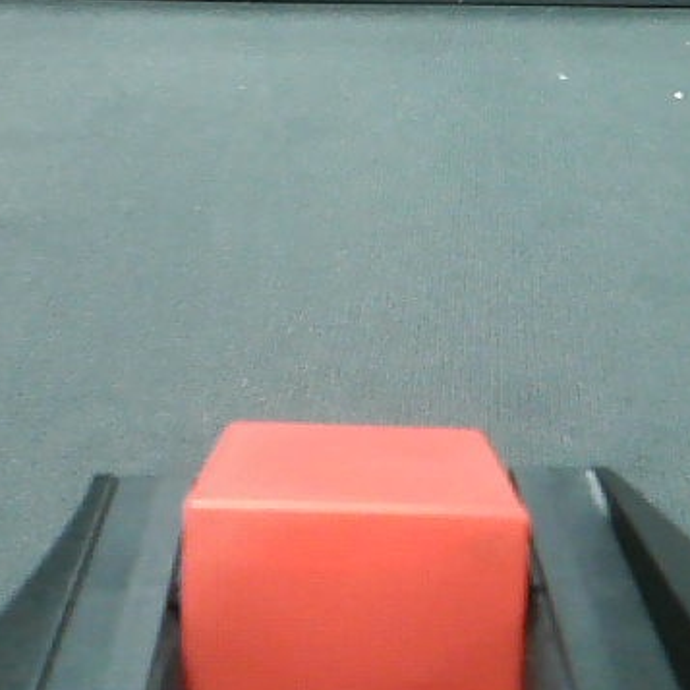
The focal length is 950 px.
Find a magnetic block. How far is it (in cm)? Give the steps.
Location: (354, 557)
Endpoints: (182, 597), (526, 597)
Apparent size = 526 - 182 = 344 px
Real size ≈ 3.4 cm
Distance from the camera = focal length × real size / apparent size = 950 × 3.4 / 344 = 9.4 cm
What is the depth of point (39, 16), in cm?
96.8
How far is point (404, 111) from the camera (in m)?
0.76
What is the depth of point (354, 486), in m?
0.10
